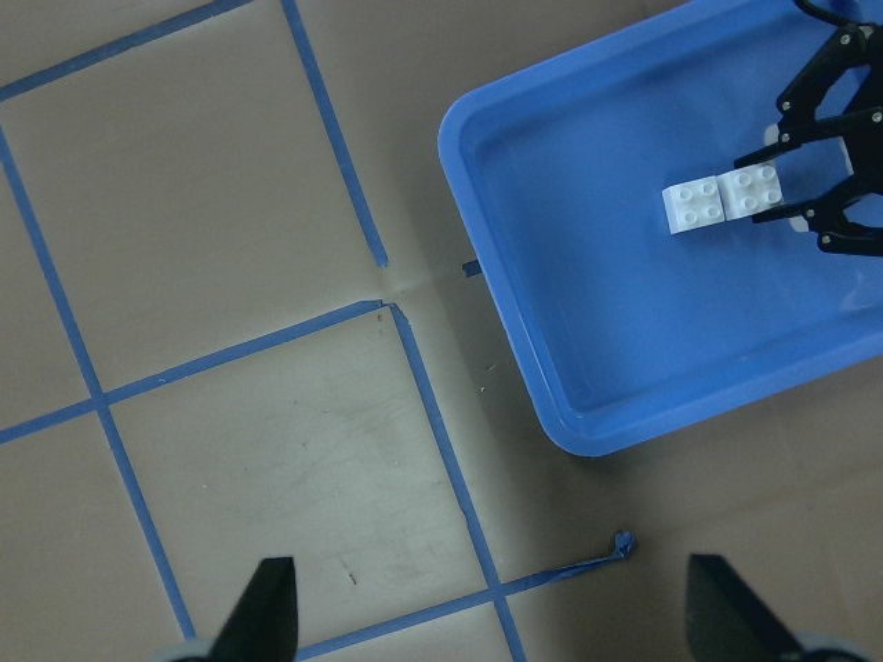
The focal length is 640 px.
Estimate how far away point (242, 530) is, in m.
0.50
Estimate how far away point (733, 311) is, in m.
0.46
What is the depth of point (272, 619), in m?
0.12
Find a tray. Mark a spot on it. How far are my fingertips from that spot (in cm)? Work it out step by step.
Where the fingertips would meet: pixel (494, 562), depth ≈ 16.0 cm
Tray: pixel (645, 331), depth ≈ 46.8 cm
Forward = object depth - fingertip depth = 46.8 - 16.0 = 30.8 cm
Right of the fingertips ≈ 13.3 cm
Down from the fingertips ≈ -5.7 cm
Distance = √(forward² + right² + down²) = √(30.8² + 13.3² + (-5.7)²) = 34.0 cm
